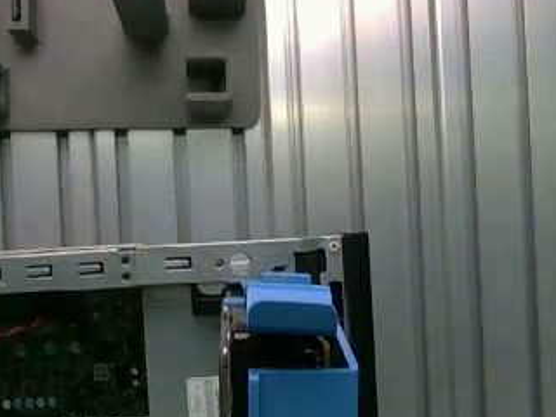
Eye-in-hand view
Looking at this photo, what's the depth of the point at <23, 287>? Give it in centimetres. 28.6 cm
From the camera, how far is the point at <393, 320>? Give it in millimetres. 476 mm
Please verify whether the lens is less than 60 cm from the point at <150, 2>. yes
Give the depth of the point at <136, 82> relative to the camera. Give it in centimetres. 46.3 cm
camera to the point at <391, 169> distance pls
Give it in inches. 19.0 in
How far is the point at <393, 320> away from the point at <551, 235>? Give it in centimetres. 12.6 cm
